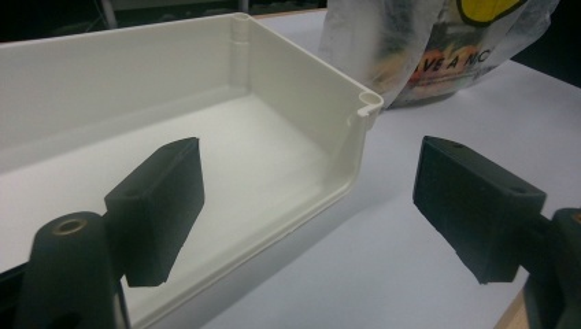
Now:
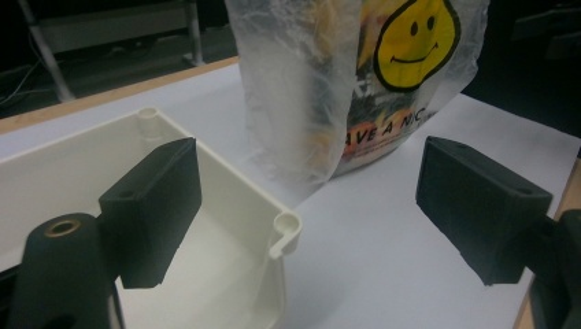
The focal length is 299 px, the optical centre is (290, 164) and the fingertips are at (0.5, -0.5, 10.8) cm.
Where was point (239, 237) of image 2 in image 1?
[309, 133]
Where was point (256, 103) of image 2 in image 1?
[339, 20]
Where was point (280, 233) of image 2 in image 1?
[365, 103]
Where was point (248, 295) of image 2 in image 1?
[317, 175]
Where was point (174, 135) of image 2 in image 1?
[262, 40]
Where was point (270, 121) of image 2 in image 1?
[350, 36]
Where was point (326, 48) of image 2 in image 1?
out of view
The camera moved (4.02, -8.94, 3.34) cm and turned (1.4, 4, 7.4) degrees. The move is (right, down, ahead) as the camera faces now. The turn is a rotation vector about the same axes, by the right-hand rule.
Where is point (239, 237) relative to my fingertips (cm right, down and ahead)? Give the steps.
Same point in image 1: (309, 133)
Lens distortion: small
With the camera's turn undone = (309, 133) rotated by (-1.4, -4, -7.4) degrees = (284, 140)
Parallax in y = 140 − 237 = -97 px
Pixels from centre = 140 − 164 = -24 px
Depth = (focal length × move down − pixels from centre × move ahead) / parallax = (299 × (-8.94) − (-24) × 3.34) / (-97) = (-2673.06 − (-80.16)) / (-97) = -2592.9 / (-97) = 26.7 cm
Right of the camera = (x − centre x) × depth / focal length = (239 − 290) × 26.7 / 299 = -4.6 cm
Down from the camera = (y − centre y) × depth / focal length = (237 − 164) × 26.7 / 299 = 6.5 cm
From the fingertips = (right, down, depth) − fingertips = (-4.6, 6.5, 26.7) − (0.5, -0.5, 10.8) = (-5.1, 7.0, 15.9) cm
If I closed now, would that point be between the fingertips? no
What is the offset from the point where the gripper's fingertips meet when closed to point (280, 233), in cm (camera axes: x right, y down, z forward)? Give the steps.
Same point in image 1: (365, 103)
Lens distortion: small
With the camera's turn undone = (365, 103) rotated by (-1.4, -4, -7.4) degrees = (335, 104)
Parallax in y = 104 − 233 = -129 px
Pixels from centre = 104 − 164 = -60 px
Depth = (focal length × move down − pixels from centre × move ahead) / parallax = (299 × (-8.94) − (-60) × 3.34) / (-129) = (-2673.06 − (-200.4)) / (-129) = -2472.66 / (-129) = 19.2 cm
Right of the camera = (x − centre x) × depth / focal length = (280 − 290) × 19.2 / 299 = -0.6 cm
Down from the camera = (y − centre y) × depth / focal length = (233 − 164) × 19.2 / 299 = 4.4 cm
From the fingertips = (right, down, depth) − fingertips = (-0.6, 4.4, 19.2) − (0.5, -0.5, 10.8) = (-1.1, 4.9, 8.4) cm
If I closed now, would that point be between the fingertips? no
